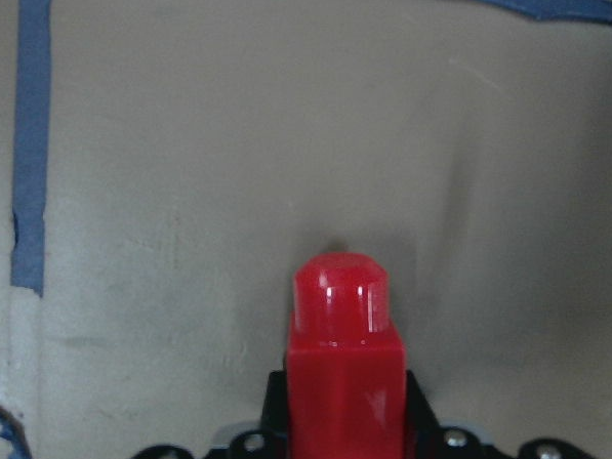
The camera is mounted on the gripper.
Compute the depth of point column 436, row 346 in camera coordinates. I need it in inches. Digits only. 6.3
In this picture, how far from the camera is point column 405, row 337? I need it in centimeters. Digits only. 15.8
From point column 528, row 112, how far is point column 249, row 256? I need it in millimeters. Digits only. 97
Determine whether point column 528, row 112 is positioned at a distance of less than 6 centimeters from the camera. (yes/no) no
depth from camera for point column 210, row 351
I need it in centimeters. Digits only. 15.7
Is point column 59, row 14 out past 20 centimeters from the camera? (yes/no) no
